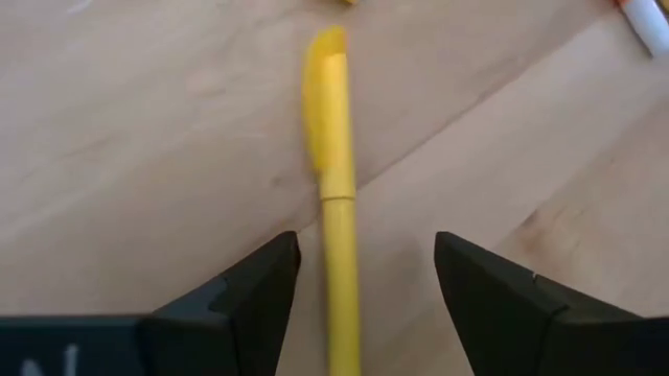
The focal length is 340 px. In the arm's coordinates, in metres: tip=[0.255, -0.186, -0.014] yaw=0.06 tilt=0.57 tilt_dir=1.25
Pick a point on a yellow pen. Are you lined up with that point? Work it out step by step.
Yellow pen: pixel (333, 179)
Where the gripper would land: (368, 250)
Gap right in the image ≈ -0.013 m
Gap up in the image ≈ 0.022 m
Image right, in the arm's axes = (cos(yaw), sin(yaw)) = (cos(0.06), sin(0.06)) = (0.998, 0.060)
Image up, in the arm's axes = (-sin(yaw), cos(yaw)) = (-0.060, 0.998)
Move = gap right * image right + gap up * image up = -0.013 * (0.998, 0.060) + 0.022 * (-0.060, 0.998) = (-0.014, 0.021) m
Goal = tip + move = (0.255, -0.186) + (-0.014, 0.021) = (0.241, -0.165) m
Distance to move = sqrt((-0.014)^2 + 0.021^2) = 0.025 m
Lined up (within 0.02 m)? 0.025 >= 0.02, so no
